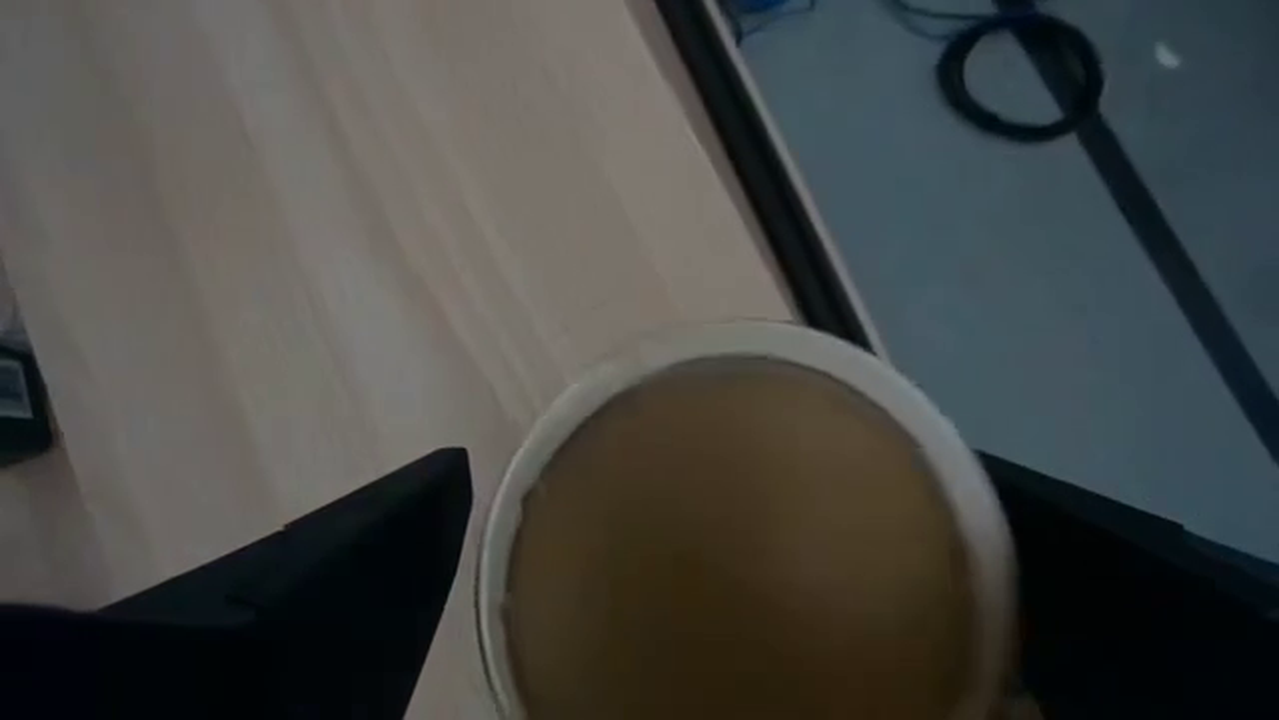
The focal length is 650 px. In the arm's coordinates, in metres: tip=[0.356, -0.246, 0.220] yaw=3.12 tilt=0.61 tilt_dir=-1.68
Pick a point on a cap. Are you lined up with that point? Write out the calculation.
Cap: pixel (740, 529)
Going straight down, the gripper lands at: (707, 474)
Error right in the picture ≈ -0.002 m
Error up in the picture ≈ -0.009 m
Picture right, in the arm's axes = (cos(yaw), sin(yaw)) = (cos(3.12), sin(3.12)) = (-1.000, 0.022)
Picture up, in the arm's axes = (-sin(yaw), cos(yaw)) = (-0.022, -1.000)
Move = error right × picture right + error up × picture up = -0.002 × (-1.000, 0.022) + (-0.009) × (-0.022, -1.000) = (0.002, 0.009) m
New position = tip + move = (0.356, -0.246) + (0.002, 0.009) = (0.358, -0.237) m
Length of the move = √(0.002² + 0.009²) = 0.009 m
Lined up (within 0.02 m)? 0.009 < 0.02, so yes
